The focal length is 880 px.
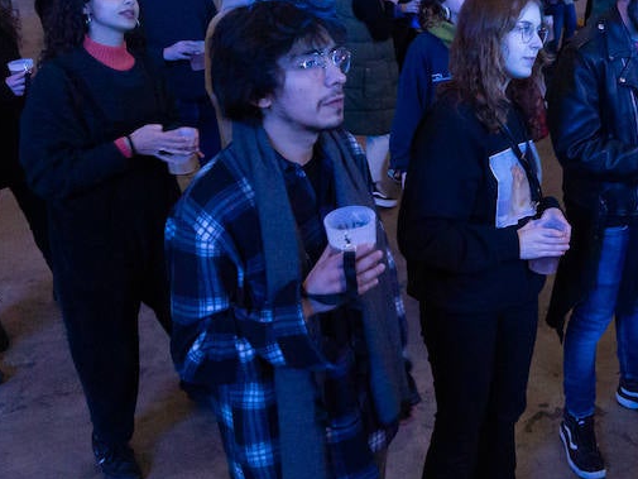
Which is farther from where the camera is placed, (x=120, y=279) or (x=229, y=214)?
(x=120, y=279)

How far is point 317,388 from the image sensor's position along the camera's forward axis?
1.81 m

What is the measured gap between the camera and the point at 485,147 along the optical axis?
228cm

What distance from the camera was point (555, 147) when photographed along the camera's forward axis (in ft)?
9.46

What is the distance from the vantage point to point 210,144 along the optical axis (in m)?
5.48

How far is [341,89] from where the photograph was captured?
1.89 m

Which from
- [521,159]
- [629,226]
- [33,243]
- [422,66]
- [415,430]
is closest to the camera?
[521,159]

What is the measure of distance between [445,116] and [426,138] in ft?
0.25

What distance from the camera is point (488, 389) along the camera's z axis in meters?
2.48

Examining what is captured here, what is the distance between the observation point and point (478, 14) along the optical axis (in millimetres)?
2367

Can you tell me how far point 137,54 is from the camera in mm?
3322

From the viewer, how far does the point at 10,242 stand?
590 centimetres

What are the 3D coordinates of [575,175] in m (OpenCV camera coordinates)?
(0.90, -0.23, 2.97)

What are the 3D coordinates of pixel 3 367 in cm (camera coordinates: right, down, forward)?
(-145, 61, 438)

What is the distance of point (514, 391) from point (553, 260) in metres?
0.47

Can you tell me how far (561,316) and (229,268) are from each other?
5.61 ft

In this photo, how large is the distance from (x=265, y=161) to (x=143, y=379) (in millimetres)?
2675

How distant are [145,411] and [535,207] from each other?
2227 mm

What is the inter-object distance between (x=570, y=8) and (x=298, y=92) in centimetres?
821

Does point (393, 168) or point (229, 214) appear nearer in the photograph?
point (229, 214)

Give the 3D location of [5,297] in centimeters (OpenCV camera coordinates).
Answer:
(-167, 33, 510)

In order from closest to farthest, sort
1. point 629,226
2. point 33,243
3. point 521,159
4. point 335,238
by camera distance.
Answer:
1. point 335,238
2. point 521,159
3. point 629,226
4. point 33,243

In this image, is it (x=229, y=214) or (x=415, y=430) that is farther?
(x=415, y=430)
